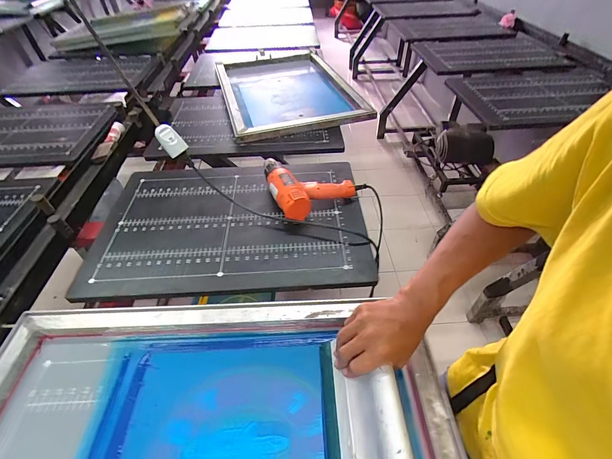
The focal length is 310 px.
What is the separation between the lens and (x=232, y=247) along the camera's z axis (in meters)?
0.668

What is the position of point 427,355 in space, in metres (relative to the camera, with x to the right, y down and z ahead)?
(0.187, 0.195, 0.478)

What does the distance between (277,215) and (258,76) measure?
87.0cm

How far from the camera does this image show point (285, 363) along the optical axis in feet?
1.586

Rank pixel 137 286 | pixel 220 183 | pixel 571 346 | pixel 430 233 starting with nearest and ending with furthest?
pixel 571 346 < pixel 137 286 < pixel 220 183 < pixel 430 233

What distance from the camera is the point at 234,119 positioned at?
1.080 m

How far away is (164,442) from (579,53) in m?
2.037

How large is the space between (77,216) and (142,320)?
22.08 inches

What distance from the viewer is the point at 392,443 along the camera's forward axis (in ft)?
1.077

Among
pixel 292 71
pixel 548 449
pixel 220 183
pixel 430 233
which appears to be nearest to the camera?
pixel 548 449

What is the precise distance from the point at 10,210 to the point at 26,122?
604mm

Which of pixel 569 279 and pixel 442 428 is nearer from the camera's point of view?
pixel 569 279

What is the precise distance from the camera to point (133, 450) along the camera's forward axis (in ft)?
1.353

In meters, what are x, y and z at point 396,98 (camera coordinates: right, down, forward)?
(0.743, -1.075, 2.533)

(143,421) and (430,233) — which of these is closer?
(143,421)

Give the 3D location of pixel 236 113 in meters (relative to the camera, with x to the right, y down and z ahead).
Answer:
(-0.240, -0.401, 1.071)

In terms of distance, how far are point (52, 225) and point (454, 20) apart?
86.66 inches

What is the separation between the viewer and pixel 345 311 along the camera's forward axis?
52.5 cm

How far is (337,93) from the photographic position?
120.4cm

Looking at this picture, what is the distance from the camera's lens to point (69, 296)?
1.952ft

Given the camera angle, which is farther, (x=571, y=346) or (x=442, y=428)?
(x=442, y=428)

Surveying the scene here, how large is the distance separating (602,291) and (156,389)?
1.745 ft

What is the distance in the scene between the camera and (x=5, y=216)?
2.509 ft
